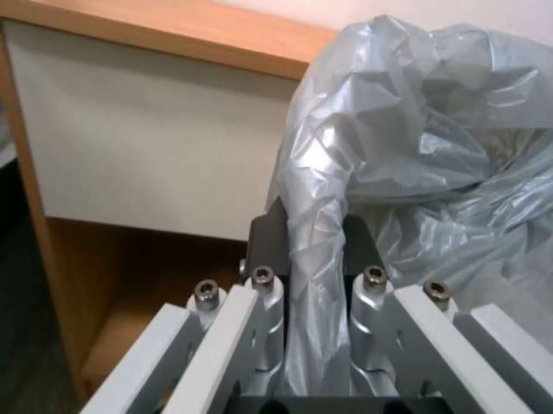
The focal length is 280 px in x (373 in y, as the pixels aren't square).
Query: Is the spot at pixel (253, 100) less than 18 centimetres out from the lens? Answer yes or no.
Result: No
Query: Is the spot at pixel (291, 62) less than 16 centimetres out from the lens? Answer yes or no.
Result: No
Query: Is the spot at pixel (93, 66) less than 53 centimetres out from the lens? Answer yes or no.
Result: Yes
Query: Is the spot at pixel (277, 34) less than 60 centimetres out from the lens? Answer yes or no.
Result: Yes
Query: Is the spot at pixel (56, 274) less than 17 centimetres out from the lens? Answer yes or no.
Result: No
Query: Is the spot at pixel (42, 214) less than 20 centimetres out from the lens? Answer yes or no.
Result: No
